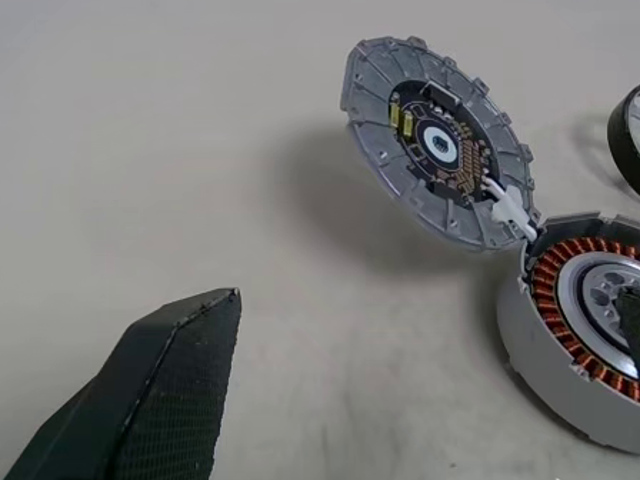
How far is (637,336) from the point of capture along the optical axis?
0.300 feet

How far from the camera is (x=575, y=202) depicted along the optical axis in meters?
0.213

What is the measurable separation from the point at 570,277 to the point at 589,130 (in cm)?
10.9

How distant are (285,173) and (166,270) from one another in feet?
0.180

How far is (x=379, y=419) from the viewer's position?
0.463 ft

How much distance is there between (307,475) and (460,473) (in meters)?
0.038

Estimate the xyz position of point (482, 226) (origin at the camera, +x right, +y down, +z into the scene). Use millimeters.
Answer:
(44, -4, 152)

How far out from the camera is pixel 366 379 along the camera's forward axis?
5.84 inches

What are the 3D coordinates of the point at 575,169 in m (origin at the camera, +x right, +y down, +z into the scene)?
(0.104, -0.029, 0.226)

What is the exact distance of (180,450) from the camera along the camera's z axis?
75 mm

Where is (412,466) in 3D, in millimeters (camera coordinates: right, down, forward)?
(22, 54, 134)

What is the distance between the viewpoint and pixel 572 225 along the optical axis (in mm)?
179

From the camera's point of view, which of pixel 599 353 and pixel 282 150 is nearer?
pixel 599 353

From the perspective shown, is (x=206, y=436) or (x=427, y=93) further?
(x=427, y=93)

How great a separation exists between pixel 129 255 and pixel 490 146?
0.113 m

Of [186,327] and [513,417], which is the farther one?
[513,417]

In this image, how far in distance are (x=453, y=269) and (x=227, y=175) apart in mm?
78

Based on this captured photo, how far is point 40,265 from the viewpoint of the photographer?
0.152 m

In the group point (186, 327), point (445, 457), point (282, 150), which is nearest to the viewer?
point (186, 327)

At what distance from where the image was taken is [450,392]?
5.89 inches

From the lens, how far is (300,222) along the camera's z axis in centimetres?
18.1

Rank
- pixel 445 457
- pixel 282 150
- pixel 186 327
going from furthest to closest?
pixel 282 150
pixel 445 457
pixel 186 327
